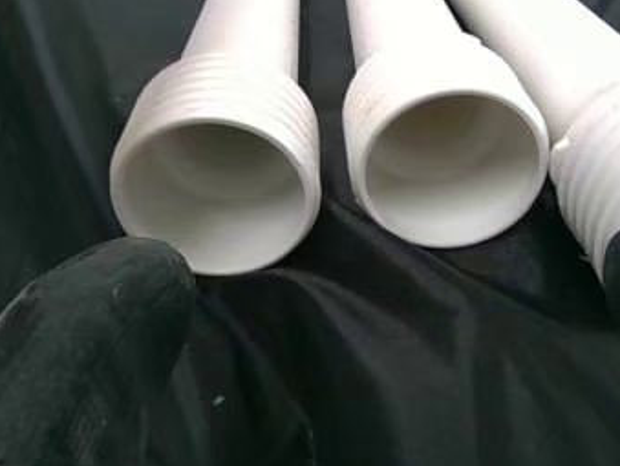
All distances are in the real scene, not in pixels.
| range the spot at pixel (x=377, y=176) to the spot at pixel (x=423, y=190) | 14 mm |
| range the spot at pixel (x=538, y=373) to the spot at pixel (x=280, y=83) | 93 mm |
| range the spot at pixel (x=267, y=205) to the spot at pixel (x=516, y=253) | 68 mm |
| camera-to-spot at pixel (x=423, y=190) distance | 205 mm |
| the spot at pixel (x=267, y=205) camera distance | 201 mm |
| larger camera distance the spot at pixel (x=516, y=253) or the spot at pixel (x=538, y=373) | The spot at pixel (x=516, y=253) |
